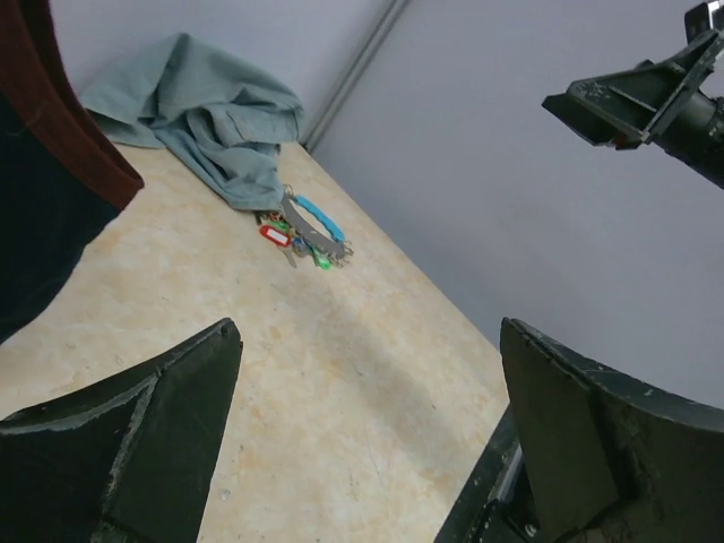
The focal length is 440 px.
The estimated depth of the spot at pixel <445, 203> from the camera is 908 millimeters.
In the comparison between the spot at pixel <333, 431> and the spot at pixel <370, 275>, the closer to the camera is the spot at pixel <333, 431>.
Ranking the spot at pixel <137, 209> and the spot at pixel <577, 247> by depth, the farther comes out as the spot at pixel <577, 247>.
In this photo, of the spot at pixel <347, 91> and the spot at pixel <28, 45>, the one closer to the camera is the spot at pixel <28, 45>.
The distance from the spot at pixel <347, 91> to the spot at pixel <333, 431> is 753 millimeters.
